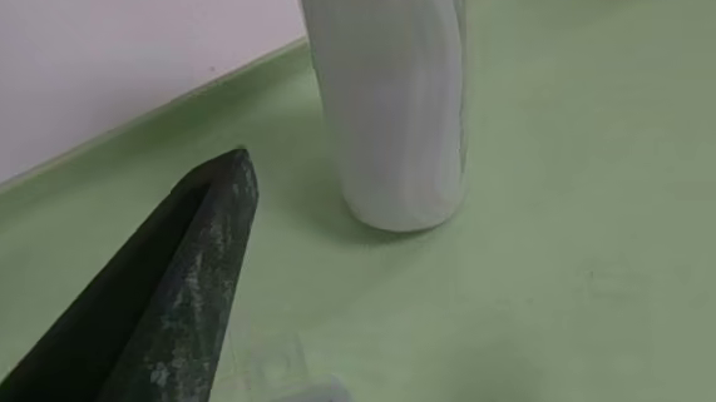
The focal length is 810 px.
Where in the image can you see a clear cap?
(379,25)

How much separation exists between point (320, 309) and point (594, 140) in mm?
99

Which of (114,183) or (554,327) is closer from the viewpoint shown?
(554,327)

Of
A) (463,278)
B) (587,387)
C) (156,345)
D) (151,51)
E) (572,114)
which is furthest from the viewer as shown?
(151,51)

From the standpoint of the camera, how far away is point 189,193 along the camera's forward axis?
0.373 feet

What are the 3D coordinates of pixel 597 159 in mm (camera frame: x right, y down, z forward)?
(74, -13, 241)

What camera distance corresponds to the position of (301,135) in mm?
257

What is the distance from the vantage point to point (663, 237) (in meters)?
0.225

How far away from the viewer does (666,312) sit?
8.38 inches

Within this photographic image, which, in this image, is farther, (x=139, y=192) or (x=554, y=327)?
(x=139, y=192)

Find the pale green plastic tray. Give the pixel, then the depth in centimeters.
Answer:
(692, 276), 21.8 centimeters

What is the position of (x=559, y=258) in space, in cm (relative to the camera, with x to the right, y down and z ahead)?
(5.8, 1.7, 22.5)

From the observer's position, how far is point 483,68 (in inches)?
10.41

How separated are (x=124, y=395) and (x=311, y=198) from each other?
16.5 centimetres

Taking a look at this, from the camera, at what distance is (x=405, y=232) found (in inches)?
9.25

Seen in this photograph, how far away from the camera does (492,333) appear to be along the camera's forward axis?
21.6cm

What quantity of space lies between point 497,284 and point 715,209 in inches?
2.77

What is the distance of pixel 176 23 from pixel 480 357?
162mm

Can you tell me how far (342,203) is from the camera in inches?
9.56
